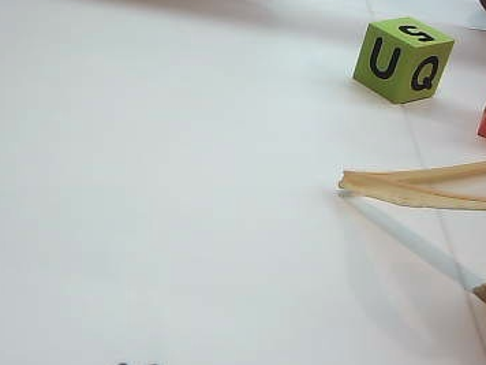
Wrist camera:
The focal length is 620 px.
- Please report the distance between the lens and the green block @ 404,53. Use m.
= 0.50
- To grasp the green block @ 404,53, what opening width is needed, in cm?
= 7
